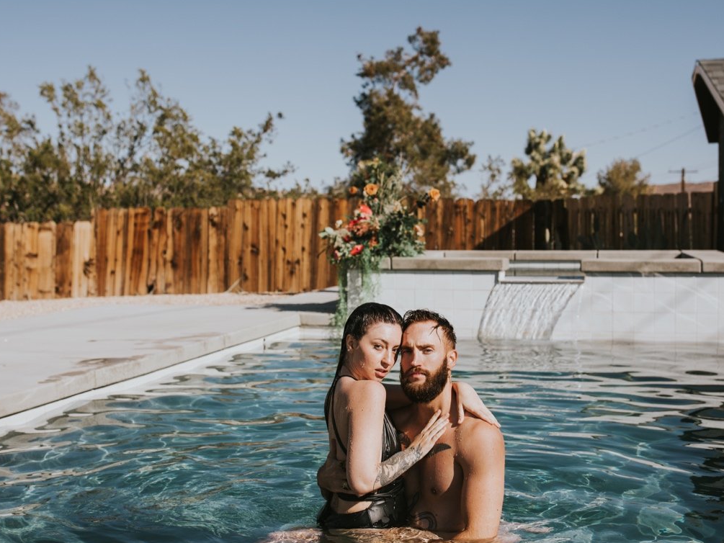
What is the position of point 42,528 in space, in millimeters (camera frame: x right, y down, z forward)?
(-1477, 1188, 4090)

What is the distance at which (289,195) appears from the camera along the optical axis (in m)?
23.0

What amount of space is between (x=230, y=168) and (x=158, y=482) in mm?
17039

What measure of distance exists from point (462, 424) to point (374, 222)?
25.9ft

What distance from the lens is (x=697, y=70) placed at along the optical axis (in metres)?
16.9

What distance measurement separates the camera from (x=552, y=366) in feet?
27.6

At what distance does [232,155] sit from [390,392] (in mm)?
18360

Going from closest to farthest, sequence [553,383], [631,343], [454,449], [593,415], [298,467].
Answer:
[454,449] < [298,467] < [593,415] < [553,383] < [631,343]

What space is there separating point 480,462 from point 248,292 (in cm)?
1395

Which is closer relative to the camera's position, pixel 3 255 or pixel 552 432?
pixel 552 432

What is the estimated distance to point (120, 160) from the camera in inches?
778

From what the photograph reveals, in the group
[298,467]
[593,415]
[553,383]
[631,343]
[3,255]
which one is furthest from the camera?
[3,255]

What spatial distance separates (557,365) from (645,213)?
10.0m

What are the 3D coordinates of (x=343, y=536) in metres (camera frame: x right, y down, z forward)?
(-0.07, 1.08, 3.58)

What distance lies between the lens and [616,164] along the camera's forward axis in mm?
55533

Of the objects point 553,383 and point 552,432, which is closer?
point 552,432

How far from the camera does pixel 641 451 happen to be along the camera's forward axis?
17.7 ft

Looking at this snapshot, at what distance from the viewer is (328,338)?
1073 cm

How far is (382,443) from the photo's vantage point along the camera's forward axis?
3.34 meters

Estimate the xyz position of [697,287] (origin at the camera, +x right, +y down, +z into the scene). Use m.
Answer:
(3.84, 0.19, 9.88)

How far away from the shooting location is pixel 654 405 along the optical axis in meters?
6.63

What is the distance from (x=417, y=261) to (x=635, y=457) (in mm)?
5730

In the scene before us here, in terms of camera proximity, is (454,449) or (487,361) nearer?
(454,449)
